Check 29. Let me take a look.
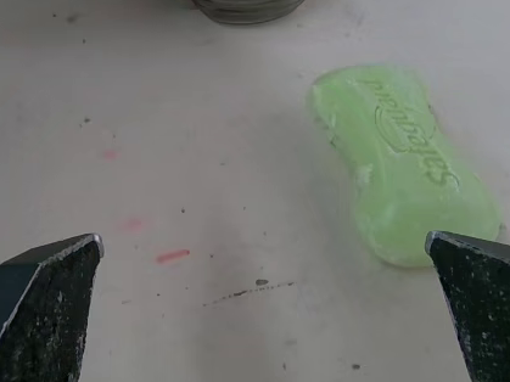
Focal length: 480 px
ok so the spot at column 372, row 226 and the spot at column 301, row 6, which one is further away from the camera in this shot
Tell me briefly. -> Probably the spot at column 301, row 6.
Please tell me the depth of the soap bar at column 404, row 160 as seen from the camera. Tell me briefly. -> 6.5in or so.
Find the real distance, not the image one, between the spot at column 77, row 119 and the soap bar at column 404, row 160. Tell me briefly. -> approx 5.0in
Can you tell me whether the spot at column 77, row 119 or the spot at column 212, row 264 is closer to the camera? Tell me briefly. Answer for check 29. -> Looks like the spot at column 212, row 264.
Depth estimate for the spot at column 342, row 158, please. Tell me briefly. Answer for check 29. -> 7.3in from the camera.
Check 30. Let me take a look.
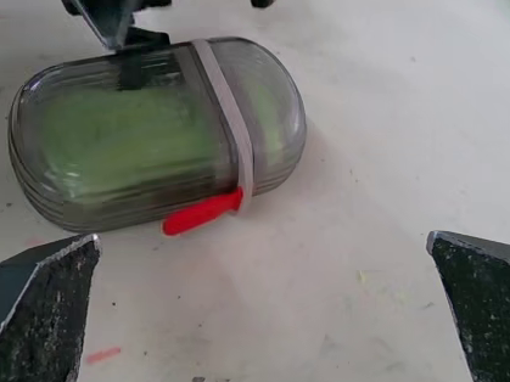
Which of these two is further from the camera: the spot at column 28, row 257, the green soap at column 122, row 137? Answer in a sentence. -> The green soap at column 122, row 137 is more distant.
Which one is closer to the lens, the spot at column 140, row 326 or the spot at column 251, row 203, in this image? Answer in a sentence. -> The spot at column 140, row 326 is closer.
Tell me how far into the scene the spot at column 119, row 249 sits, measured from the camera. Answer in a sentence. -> I'd say 6.7in.
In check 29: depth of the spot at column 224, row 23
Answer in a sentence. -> It's roughly 9.8in from the lens.
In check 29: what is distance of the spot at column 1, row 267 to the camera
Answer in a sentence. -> The depth is 2.7in.
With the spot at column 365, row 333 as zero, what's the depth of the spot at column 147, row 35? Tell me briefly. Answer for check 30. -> 2.5in behind.
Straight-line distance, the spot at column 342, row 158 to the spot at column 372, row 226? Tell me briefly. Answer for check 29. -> Best guess: 1.4in.
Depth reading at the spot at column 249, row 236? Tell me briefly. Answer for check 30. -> 7.3in or so.
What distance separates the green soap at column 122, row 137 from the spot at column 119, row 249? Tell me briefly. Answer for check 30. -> Estimated: 1.6in.
